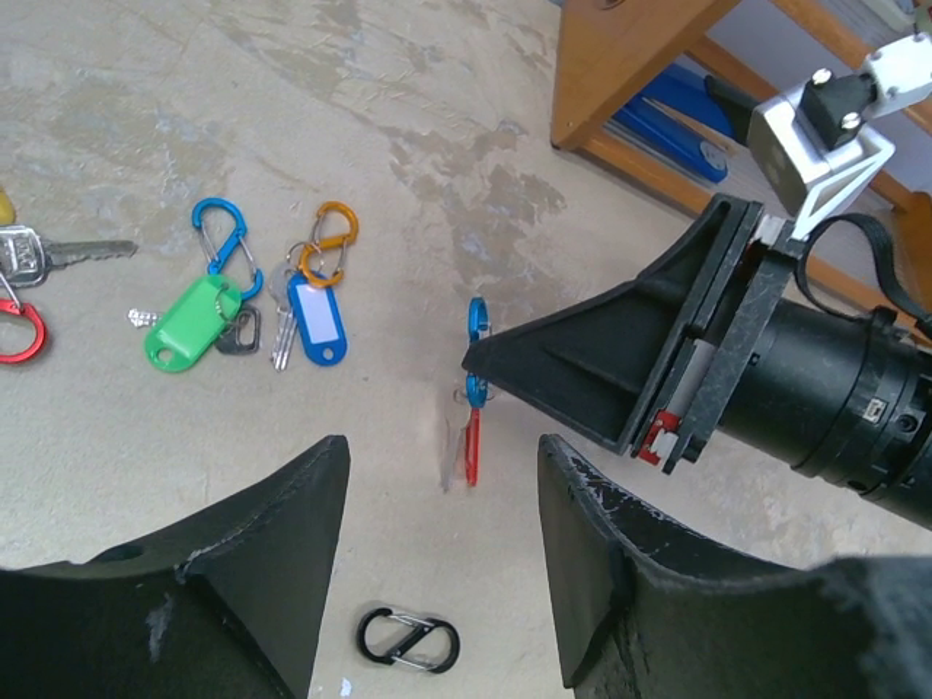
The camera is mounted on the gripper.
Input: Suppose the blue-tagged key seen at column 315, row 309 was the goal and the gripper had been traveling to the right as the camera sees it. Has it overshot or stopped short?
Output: Overshot
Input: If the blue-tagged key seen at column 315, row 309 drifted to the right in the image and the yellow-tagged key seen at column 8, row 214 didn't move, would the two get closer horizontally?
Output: No
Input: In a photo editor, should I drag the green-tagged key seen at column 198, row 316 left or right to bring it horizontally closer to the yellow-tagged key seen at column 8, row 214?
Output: Left
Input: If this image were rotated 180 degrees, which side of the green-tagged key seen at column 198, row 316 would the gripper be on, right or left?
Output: Left
